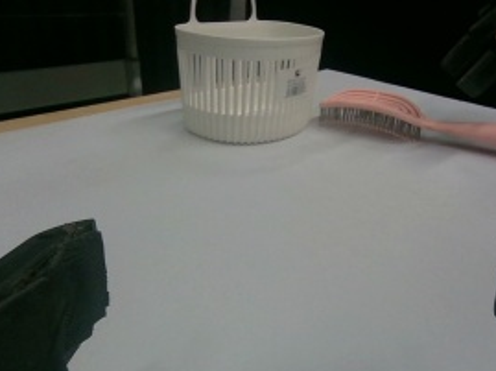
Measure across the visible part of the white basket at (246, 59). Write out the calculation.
Physical span: about 13.8 cm
Opposite edges: (179, 71), (316, 71)
Apparent span = 316 - 179 = 137 px
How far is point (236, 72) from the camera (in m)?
0.367
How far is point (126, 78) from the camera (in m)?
1.882
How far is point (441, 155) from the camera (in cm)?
41.9
